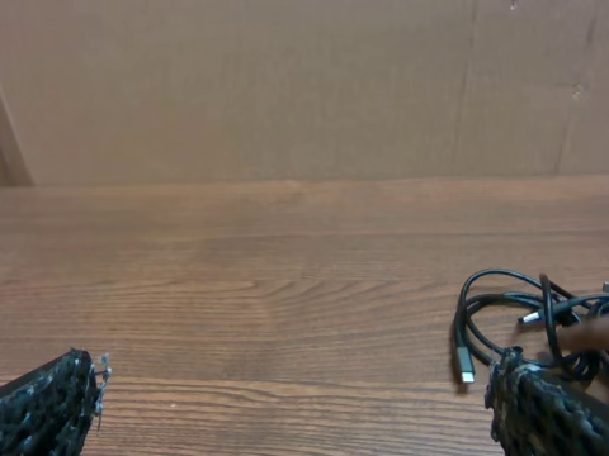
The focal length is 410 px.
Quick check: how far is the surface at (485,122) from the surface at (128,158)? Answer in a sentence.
The estimated distance from the surface at (128,158) to the surface at (485,122) is 52.4 cm.

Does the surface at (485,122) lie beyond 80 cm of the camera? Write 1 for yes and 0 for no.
0

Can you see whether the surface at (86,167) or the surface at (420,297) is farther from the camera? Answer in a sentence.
Of the surface at (86,167) and the surface at (420,297), the more distant from the viewpoint is the surface at (86,167).

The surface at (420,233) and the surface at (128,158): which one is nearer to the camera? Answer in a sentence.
For the surface at (420,233) versus the surface at (128,158), closer to the camera is the surface at (420,233).

